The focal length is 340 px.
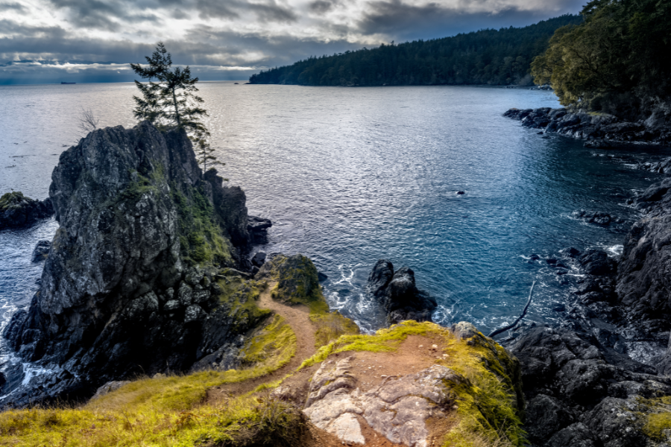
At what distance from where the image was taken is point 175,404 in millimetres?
16922

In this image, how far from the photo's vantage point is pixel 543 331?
25672 millimetres

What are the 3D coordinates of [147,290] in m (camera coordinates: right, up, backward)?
(-16.95, -6.01, -30.53)

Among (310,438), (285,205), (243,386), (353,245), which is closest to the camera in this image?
(310,438)

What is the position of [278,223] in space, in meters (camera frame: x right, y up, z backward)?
(-9.25, -0.06, -55.00)

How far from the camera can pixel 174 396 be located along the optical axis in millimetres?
17672

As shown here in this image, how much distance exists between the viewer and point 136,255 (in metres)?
30.0

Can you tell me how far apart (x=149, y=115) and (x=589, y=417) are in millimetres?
52046

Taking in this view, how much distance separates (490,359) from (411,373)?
393 centimetres

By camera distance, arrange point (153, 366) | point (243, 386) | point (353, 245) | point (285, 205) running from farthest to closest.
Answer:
1. point (285, 205)
2. point (353, 245)
3. point (153, 366)
4. point (243, 386)

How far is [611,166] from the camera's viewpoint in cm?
6794

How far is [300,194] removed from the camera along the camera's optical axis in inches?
2594

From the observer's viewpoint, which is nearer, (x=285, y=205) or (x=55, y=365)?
(x=55, y=365)

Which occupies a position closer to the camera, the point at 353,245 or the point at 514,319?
the point at 514,319

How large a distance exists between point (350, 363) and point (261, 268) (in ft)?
83.1

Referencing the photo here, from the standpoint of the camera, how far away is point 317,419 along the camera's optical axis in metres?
11.7

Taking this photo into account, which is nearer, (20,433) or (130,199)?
(20,433)

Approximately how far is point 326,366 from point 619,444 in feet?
40.5

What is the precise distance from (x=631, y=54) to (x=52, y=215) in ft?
404

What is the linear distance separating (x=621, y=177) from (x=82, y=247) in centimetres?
8199

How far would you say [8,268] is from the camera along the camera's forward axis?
43.7 meters

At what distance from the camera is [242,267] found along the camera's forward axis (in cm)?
4259

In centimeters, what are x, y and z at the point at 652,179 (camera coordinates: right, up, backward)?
(5538, 761, -5919)
